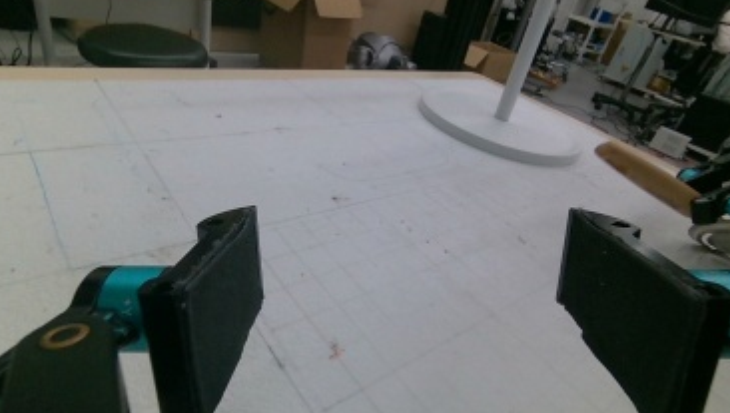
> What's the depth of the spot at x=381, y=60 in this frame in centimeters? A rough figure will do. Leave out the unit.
258
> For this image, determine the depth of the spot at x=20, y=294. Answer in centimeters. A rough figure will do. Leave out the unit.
20
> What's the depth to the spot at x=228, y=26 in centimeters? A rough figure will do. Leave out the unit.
245
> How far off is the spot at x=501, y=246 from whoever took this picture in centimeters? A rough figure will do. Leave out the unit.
32
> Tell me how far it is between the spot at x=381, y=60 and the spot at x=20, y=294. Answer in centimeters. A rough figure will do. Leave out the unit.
257
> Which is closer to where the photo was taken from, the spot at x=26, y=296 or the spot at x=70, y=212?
spot at x=26, y=296
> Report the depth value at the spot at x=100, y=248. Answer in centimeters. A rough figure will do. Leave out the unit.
23
